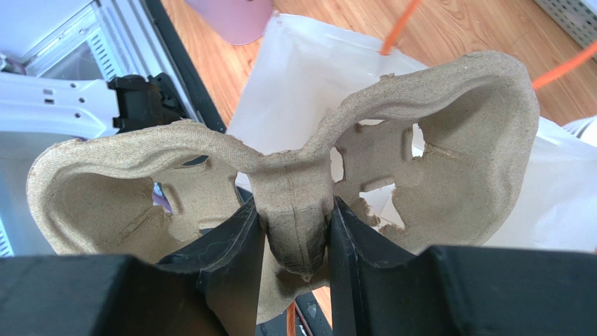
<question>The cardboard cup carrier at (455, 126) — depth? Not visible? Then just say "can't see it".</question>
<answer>approximately 0.141 meters</answer>
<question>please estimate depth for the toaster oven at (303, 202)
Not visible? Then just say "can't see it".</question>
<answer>can't see it</answer>
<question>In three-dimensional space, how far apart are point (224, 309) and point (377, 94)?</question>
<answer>approximately 0.078 meters</answer>
